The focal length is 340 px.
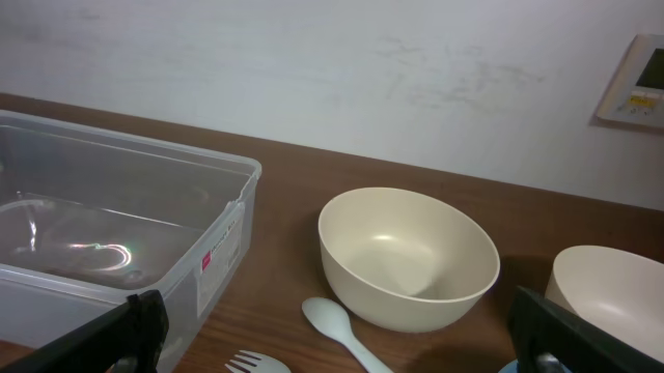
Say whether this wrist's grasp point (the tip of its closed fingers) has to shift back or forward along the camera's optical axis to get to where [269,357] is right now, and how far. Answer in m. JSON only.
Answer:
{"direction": "forward", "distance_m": 0.163}

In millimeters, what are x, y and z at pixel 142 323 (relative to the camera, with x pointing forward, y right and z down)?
(84, -47, 35)

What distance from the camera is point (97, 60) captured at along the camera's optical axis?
63.1cm

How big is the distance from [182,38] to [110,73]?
0.172 meters

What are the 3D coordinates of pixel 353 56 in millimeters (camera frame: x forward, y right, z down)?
(560, 40, -215)

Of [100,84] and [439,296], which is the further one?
[100,84]

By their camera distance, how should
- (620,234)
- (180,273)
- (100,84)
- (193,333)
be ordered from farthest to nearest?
(100,84), (620,234), (193,333), (180,273)

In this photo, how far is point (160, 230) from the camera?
37.3cm

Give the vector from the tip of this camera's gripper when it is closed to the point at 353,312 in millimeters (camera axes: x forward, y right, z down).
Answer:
(195, 21, 75)

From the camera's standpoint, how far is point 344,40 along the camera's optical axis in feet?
1.808

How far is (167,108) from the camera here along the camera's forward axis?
2.148 feet

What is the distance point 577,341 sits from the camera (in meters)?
0.069

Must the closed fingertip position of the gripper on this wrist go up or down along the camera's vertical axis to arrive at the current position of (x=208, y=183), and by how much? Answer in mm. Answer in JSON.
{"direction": "up", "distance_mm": 36}

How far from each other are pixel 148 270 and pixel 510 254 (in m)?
0.419

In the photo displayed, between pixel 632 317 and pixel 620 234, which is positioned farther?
pixel 620 234

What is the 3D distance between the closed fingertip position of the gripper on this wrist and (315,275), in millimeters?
259

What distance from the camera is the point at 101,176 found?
36.7cm

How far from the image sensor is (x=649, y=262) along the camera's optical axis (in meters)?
0.330

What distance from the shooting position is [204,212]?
366 millimetres

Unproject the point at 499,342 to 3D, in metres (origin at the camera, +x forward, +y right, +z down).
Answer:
(0.302, 0.154, 0.142)

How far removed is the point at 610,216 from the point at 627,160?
0.102 metres

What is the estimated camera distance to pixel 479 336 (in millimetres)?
305

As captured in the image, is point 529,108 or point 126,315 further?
point 529,108

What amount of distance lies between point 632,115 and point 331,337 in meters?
0.597

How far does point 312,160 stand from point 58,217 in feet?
1.187

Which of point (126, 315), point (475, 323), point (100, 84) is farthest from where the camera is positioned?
point (100, 84)

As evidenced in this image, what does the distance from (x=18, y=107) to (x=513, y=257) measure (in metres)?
0.886
